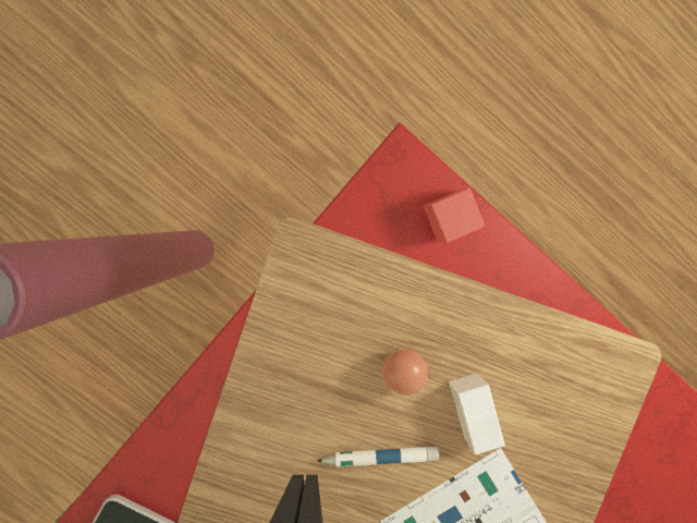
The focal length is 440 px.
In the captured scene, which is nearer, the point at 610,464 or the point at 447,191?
the point at 447,191

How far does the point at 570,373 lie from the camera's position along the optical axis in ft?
1.441

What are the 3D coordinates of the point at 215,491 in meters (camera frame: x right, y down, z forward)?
(-0.131, 0.227, 0.436)

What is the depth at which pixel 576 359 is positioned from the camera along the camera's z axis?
1.438ft

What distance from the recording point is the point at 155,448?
1.416ft

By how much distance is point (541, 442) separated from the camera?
445 mm

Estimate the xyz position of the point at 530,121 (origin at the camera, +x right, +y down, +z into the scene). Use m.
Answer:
(0.425, -0.326, 1.034)

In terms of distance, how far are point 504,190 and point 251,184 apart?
59.4cm

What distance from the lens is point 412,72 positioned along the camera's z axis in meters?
1.013

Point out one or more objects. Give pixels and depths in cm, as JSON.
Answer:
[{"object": "cube", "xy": [454, 216], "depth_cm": 38.5}, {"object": "block", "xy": [477, 413], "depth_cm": 40.5}, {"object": "ball", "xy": [404, 372], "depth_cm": 39.1}, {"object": "marker", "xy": [381, 457], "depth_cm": 42.7}]

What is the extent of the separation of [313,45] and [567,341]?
852 millimetres

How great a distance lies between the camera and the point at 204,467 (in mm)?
434

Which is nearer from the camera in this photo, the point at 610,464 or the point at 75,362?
the point at 610,464

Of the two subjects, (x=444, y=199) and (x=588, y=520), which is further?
(x=588, y=520)

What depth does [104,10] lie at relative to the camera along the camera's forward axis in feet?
3.202

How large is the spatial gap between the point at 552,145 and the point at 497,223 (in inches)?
29.17

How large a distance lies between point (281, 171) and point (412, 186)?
2.151 ft

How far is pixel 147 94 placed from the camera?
0.996 metres
